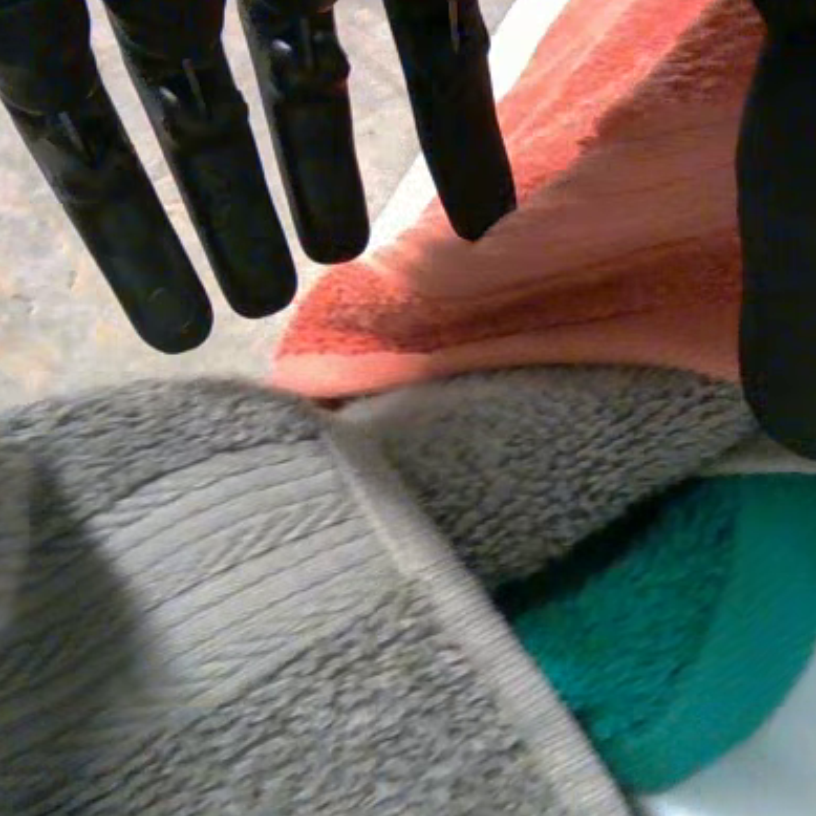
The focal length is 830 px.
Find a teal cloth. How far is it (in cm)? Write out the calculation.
Position in the image: (676, 626)
Endpoints: (652, 504), (778, 704)
Apparent size = √((778 - 652)² + (704 - 504)²) = 236 px
Actual size ≈ 3.6 cm
Depth = focal length · actual size / apparent size = 830 · 3.6 / 236 = 12.7 cm
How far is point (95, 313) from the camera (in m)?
0.541
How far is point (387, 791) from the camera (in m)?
0.113
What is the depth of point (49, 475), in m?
0.132
